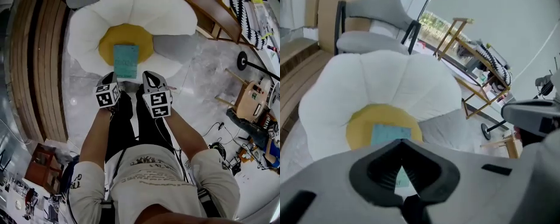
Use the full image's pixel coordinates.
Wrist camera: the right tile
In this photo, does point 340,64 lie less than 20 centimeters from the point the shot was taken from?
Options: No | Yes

No

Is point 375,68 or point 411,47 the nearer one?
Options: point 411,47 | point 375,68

point 375,68

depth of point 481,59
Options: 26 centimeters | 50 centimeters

50 centimeters

